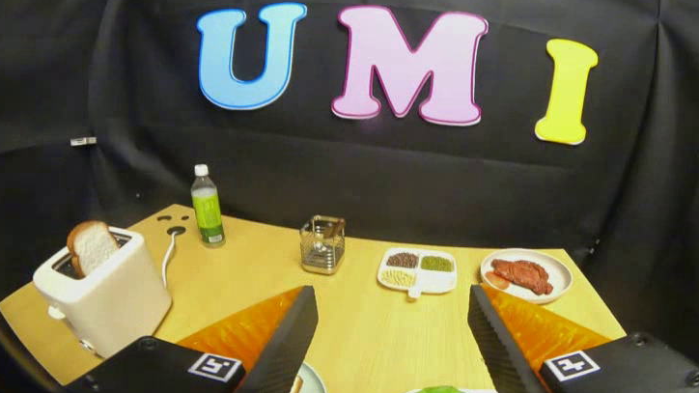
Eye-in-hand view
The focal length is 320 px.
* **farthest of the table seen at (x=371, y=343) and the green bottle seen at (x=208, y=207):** The green bottle
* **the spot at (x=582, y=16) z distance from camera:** 51 centimeters
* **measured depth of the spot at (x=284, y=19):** 65 centimeters
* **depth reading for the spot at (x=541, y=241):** 74 centimeters
